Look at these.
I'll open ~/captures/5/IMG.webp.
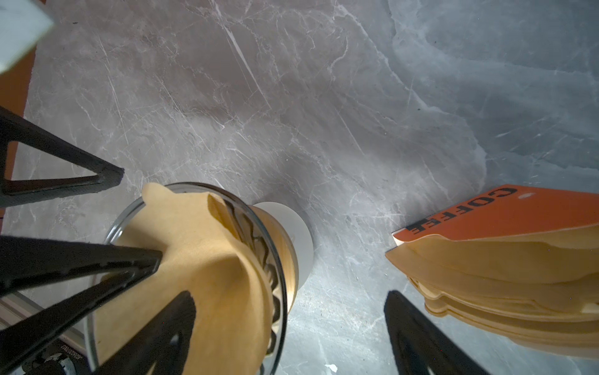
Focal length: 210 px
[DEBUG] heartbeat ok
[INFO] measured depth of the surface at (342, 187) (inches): 9.5
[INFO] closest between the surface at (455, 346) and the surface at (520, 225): surface at (455, 346)
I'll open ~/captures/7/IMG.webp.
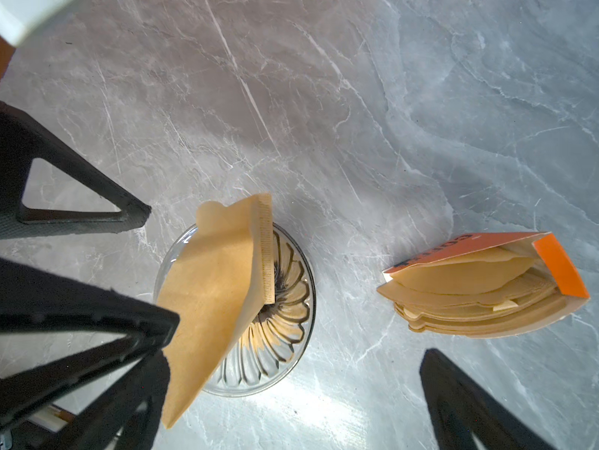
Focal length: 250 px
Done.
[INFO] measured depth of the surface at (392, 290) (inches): 11.7
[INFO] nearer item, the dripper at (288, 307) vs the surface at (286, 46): dripper at (288, 307)
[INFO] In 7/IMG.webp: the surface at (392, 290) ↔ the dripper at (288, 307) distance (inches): 6.7
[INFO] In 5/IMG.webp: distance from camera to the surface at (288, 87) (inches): 10.4
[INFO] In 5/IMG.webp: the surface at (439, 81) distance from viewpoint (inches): 8.7
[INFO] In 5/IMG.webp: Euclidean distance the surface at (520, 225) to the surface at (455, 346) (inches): 4.3
